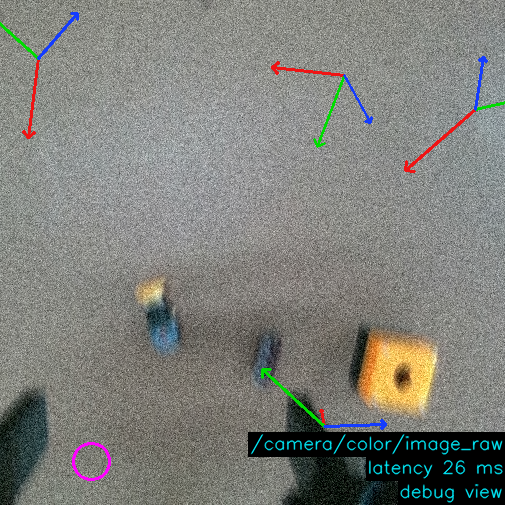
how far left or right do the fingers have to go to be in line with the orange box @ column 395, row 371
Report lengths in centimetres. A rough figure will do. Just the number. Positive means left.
-25
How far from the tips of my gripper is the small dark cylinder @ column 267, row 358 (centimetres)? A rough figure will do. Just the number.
37
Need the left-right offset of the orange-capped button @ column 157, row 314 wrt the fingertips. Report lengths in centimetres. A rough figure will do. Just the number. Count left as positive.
4
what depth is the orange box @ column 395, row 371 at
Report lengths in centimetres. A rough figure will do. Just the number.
48
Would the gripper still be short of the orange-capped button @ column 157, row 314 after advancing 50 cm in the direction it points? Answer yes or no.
No.
